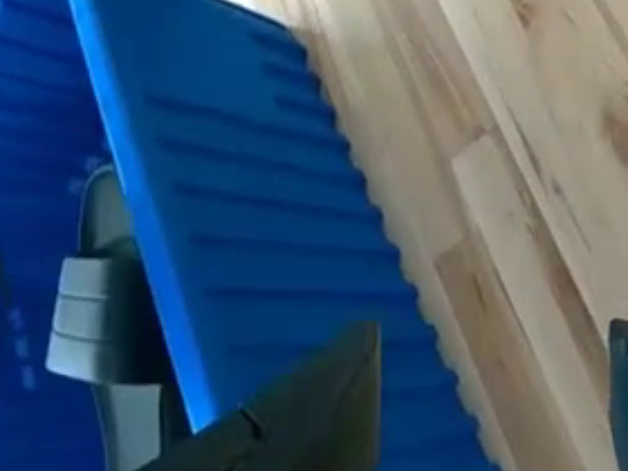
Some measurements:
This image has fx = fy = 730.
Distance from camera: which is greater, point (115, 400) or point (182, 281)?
Point (115, 400).
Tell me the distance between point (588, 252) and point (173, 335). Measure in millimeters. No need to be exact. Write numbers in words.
Two hundred twenty-two millimetres.
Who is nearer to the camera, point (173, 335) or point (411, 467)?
Point (173, 335).
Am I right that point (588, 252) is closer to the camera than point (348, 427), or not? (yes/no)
No.
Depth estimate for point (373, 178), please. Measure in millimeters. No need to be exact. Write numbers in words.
Five hundred twenty-four millimetres.
